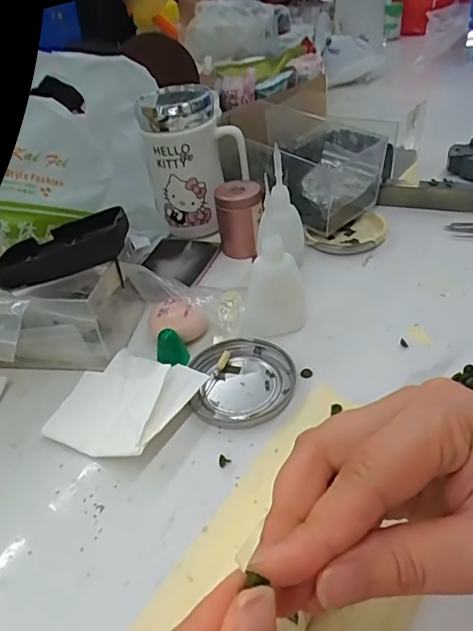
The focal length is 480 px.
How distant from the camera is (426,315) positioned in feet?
1.246

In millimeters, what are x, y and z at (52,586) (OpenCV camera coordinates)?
(-97, 143, 253)

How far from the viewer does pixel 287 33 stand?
36.54 inches

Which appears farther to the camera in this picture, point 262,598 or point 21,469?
point 21,469

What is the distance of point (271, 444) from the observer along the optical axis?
11.96 inches

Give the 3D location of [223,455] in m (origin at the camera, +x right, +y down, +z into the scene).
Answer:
(-0.008, 0.087, 0.298)

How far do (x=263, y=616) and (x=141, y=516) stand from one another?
0.165m

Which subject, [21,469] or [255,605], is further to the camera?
[21,469]

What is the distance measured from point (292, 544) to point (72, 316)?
0.250 metres

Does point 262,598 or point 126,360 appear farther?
point 126,360

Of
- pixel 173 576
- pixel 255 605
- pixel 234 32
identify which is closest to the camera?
pixel 255 605

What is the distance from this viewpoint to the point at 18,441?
32.9 cm

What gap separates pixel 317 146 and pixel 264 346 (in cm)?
27.7

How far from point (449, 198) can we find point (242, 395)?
0.322m

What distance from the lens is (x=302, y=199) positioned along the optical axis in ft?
1.566

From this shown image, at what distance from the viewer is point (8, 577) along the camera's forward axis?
26.0 cm

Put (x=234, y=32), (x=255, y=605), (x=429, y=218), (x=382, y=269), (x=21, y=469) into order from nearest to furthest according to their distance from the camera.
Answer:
(x=255, y=605)
(x=21, y=469)
(x=382, y=269)
(x=429, y=218)
(x=234, y=32)

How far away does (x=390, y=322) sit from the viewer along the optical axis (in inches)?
14.83

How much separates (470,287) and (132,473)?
1.018ft

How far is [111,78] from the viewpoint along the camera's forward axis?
49.0 centimetres

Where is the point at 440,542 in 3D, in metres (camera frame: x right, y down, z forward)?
(0.061, 0.068, 0.144)

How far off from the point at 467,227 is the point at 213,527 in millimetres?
375

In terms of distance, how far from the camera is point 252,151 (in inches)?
19.08
